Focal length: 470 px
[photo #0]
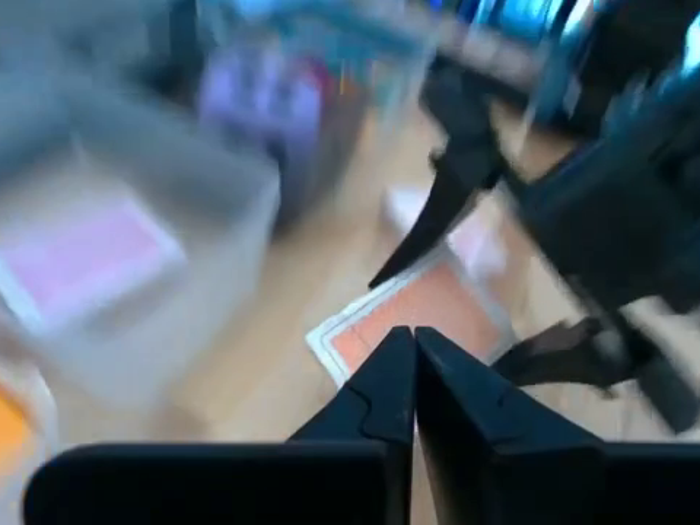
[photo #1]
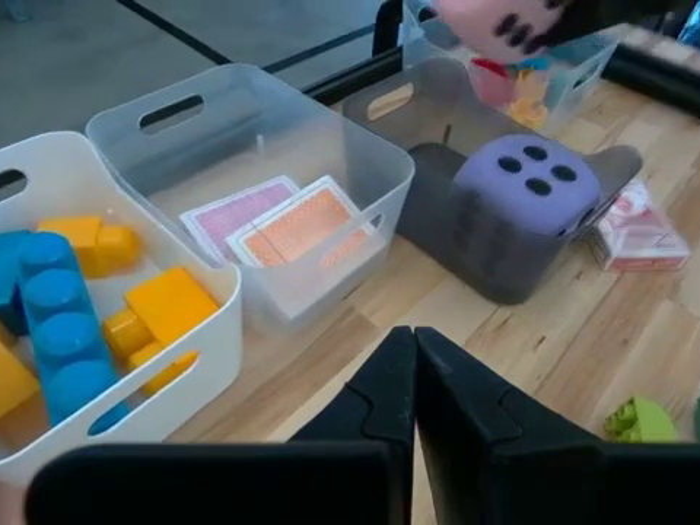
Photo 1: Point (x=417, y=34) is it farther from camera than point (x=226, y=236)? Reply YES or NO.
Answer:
YES
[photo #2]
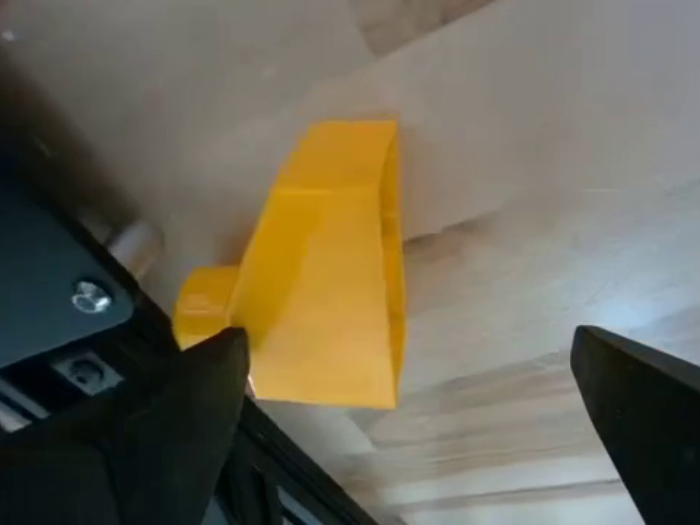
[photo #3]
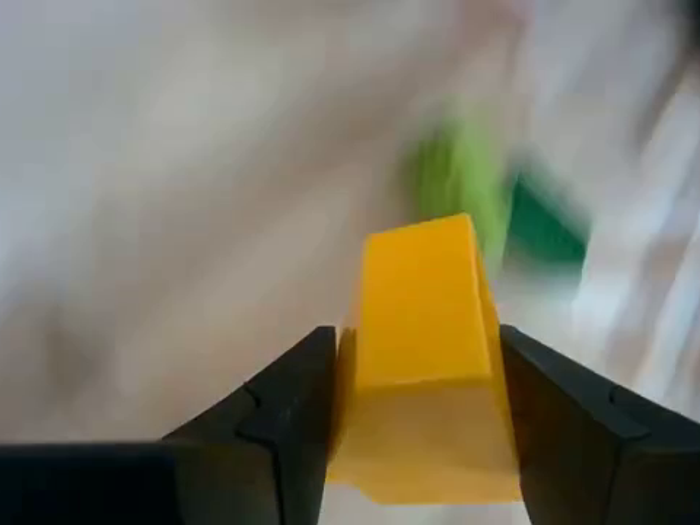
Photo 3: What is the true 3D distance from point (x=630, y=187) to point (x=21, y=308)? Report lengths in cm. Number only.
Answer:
35.4
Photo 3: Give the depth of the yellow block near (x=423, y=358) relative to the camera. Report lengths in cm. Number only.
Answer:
7.8
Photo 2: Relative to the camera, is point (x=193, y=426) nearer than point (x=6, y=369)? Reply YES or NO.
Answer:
YES
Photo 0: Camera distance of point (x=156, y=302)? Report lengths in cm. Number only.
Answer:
29.3
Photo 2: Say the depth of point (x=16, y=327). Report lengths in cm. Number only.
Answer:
12.1
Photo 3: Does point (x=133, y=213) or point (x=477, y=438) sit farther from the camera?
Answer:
point (x=133, y=213)
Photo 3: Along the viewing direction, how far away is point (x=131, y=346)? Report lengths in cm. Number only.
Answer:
14.7
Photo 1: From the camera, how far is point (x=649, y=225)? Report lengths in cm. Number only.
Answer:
36.9
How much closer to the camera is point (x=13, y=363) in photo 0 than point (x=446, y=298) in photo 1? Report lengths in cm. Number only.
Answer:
11.8
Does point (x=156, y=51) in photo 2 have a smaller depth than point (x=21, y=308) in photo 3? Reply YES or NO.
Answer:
YES
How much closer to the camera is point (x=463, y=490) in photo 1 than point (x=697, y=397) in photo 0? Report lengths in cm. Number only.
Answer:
11.0
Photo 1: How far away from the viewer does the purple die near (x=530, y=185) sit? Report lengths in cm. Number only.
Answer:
29.8
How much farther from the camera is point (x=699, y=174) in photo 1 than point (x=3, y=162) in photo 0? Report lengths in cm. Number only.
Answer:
12.9
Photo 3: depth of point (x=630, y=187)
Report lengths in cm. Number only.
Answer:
32.5
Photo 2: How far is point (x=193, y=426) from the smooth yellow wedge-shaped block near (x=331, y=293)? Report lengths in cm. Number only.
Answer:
3.4
